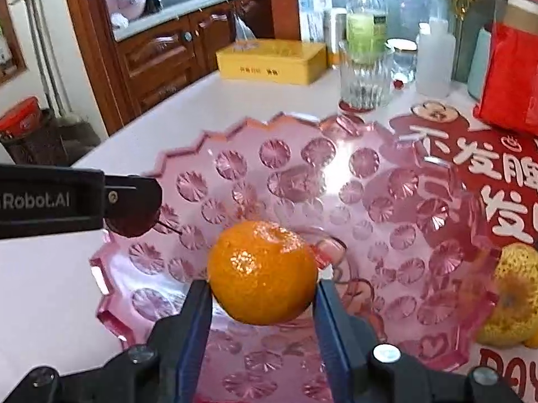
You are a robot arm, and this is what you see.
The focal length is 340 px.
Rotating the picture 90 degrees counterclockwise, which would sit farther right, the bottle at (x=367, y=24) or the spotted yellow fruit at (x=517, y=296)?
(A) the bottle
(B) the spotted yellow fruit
(B) the spotted yellow fruit
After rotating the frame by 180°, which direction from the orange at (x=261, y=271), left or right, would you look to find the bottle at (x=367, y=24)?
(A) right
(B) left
(B) left
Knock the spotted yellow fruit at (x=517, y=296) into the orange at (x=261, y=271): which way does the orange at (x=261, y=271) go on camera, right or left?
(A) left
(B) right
(A) left
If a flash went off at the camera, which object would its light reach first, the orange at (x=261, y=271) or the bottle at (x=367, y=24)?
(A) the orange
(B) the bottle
(A) the orange
